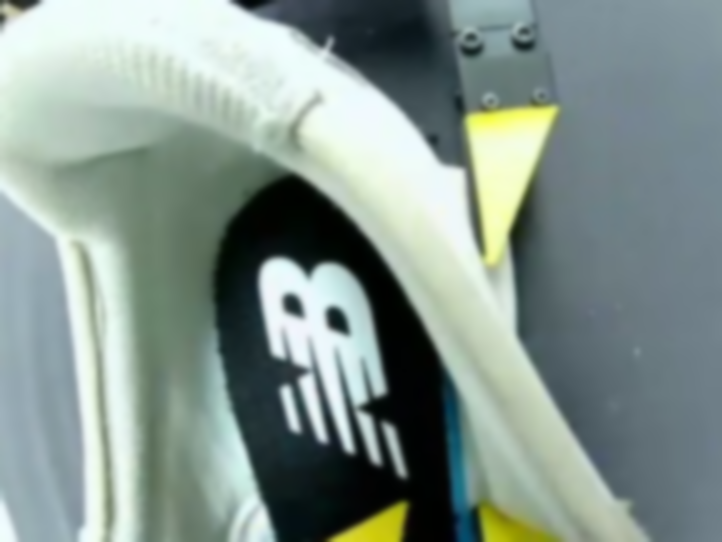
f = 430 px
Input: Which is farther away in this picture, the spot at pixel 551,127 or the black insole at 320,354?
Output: the spot at pixel 551,127
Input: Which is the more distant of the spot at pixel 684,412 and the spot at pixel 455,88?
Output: the spot at pixel 455,88
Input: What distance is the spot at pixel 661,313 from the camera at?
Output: 105 mm
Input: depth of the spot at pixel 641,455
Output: 100 mm
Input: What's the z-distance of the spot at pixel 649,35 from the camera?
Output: 118 mm
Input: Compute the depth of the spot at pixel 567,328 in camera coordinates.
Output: 115 mm
